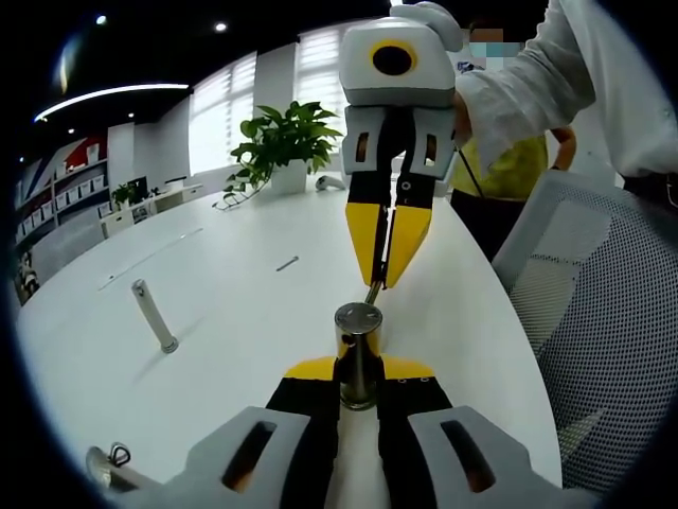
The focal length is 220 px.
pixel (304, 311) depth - 19 centimeters
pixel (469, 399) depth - 10 centimeters
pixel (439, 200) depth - 65 centimeters
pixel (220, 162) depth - 275 centimeters
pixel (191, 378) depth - 11 centimeters
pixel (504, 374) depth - 11 centimeters
